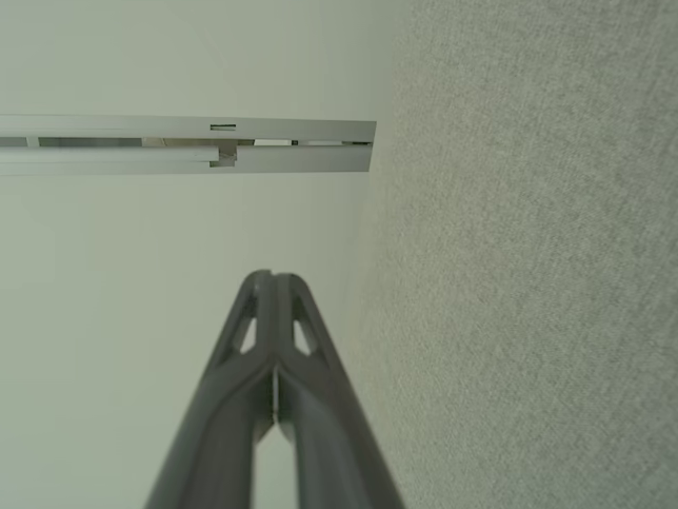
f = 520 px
Ranking the spot at <483, 191> and the spot at <591, 20> by depth, the farther comes out as the spot at <483, 191>.
Ranking the spot at <500, 86> and the spot at <607, 284> by depth, the farther comes out as the spot at <500, 86>.
Relative to the camera, the spot at <630, 374> sits at a depth of 6.9 in.
